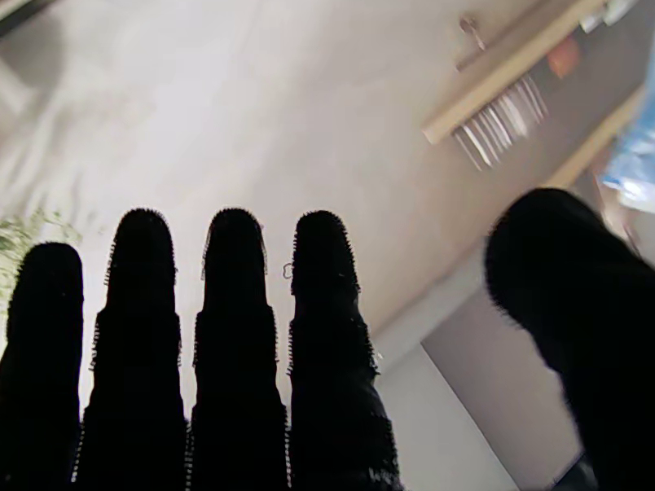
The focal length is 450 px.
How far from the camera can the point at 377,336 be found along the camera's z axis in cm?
69.4

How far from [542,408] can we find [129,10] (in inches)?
35.62

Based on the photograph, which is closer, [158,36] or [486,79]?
[158,36]

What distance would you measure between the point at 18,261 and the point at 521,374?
80.1 cm

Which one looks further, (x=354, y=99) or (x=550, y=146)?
(x=550, y=146)

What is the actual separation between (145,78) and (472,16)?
488 millimetres

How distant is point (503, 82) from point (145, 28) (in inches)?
20.76

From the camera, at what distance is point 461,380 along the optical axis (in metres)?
0.773

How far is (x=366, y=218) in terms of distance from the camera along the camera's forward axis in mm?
676

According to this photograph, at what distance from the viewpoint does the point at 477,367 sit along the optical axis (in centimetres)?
78.4

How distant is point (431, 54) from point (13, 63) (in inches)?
22.27

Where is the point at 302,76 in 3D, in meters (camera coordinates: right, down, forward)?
(-0.037, -0.235, 0.621)

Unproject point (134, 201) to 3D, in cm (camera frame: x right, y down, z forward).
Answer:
(-25.3, -5.9, 55.1)

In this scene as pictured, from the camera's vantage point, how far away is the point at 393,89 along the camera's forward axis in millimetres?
671

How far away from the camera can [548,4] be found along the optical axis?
75.0 centimetres

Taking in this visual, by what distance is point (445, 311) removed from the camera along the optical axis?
0.729 m

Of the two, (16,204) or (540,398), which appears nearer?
(16,204)

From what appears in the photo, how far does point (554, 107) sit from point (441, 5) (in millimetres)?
247

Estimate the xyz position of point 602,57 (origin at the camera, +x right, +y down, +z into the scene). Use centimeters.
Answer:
(43.2, -30.3, 80.5)

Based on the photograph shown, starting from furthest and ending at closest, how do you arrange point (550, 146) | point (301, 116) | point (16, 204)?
point (550, 146) → point (301, 116) → point (16, 204)

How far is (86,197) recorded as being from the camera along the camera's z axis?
524 mm

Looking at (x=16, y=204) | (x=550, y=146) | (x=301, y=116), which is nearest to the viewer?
(x=16, y=204)

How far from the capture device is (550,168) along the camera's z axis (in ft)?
2.597
